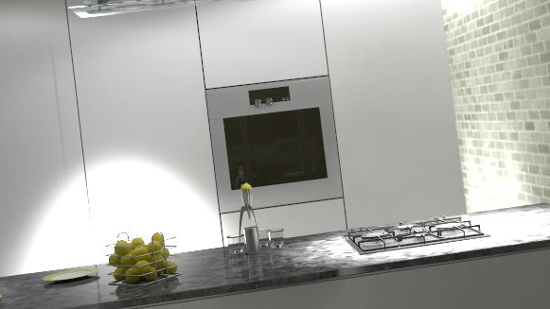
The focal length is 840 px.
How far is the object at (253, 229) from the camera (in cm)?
340.4
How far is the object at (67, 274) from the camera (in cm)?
331.8
